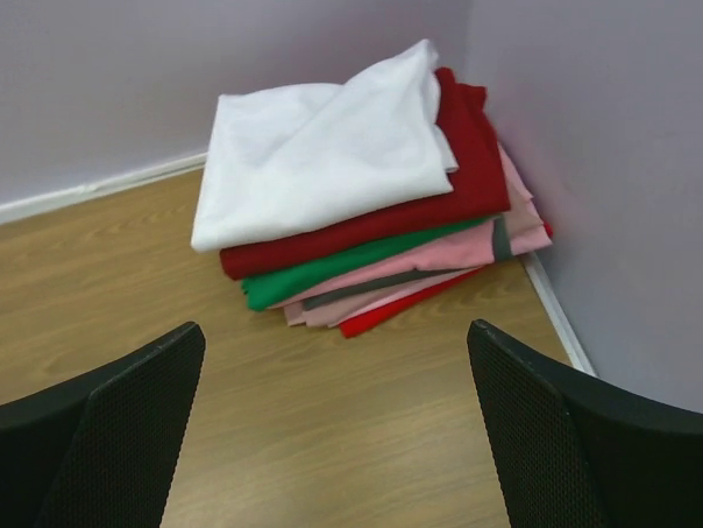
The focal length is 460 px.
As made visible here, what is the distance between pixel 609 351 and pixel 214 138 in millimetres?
454

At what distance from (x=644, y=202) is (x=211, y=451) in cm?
44.6

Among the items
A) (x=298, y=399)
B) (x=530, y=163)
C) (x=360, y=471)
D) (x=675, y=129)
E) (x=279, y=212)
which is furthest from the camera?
(x=530, y=163)

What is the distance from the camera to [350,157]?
0.382m

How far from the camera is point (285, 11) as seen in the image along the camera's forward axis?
0.508m

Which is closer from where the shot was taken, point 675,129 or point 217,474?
point 675,129

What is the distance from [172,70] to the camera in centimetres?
53.6

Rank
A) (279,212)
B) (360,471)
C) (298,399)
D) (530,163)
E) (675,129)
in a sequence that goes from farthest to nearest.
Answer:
(530,163) > (298,399) > (360,471) > (279,212) > (675,129)

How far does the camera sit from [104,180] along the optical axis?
0.645 m

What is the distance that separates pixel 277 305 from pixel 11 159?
1.372 ft

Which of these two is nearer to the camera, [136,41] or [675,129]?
[675,129]

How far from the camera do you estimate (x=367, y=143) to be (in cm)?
38.5

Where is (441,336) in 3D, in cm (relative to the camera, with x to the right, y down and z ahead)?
(9.5, 7.6, 48.2)

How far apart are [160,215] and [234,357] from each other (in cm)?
23.3

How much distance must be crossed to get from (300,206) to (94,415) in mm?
306

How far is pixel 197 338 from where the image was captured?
0.146 meters

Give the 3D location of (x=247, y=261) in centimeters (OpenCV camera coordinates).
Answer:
(-10.1, -0.2, 44.4)

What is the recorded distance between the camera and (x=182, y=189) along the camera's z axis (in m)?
0.619

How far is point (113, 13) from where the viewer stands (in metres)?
0.465

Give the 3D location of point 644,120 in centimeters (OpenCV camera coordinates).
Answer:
(21.1, -10.3, 32.7)

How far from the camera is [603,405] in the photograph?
79 mm

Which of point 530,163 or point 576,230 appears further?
point 530,163

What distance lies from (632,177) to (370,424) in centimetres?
31.6
